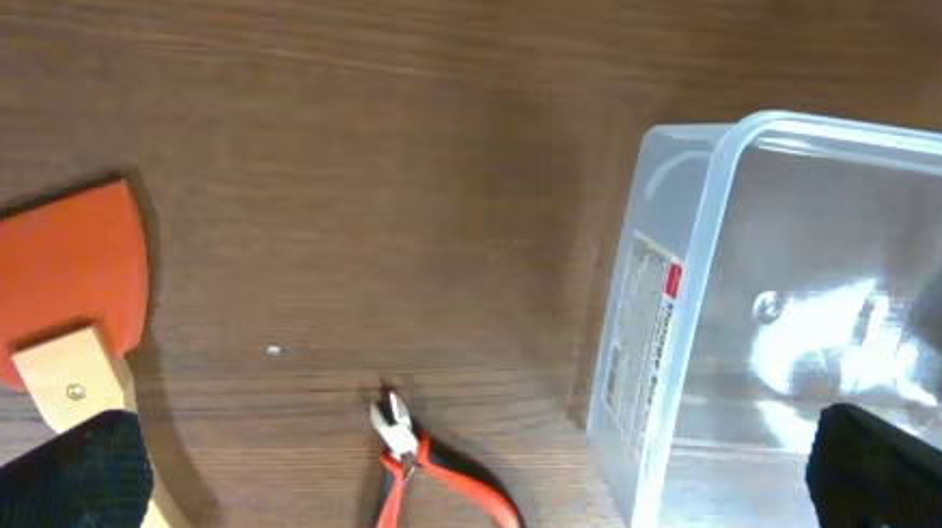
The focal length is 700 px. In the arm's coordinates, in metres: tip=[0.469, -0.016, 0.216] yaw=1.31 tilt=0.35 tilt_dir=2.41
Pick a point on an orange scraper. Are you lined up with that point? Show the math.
Orange scraper: at (24, 285)
Spot straight below the gripper: (400, 200)
Offset right in the picture ≈ -0.157 m
Offset up in the picture ≈ -0.032 m
Picture right, in the arm's axes = (cos(yaw), sin(yaw)) = (cos(1.31), sin(1.31)) = (0.258, 0.966)
Picture up, in the arm's axes = (-sin(yaw), cos(yaw)) = (-0.966, 0.258)
Move = offset right × picture right + offset up × picture up = -0.157 × (0.258, 0.966) + (-0.032) × (-0.966, 0.258) = (-0.010, -0.160) m
New position = tip + move = (0.469, -0.016) + (-0.010, -0.160) = (0.459, -0.176) m
Distance to move = √((-0.010)² + (-0.160)²) = 0.160 m
Lined up (within 0.02 m)? 0.160 ≥ 0.02, so no
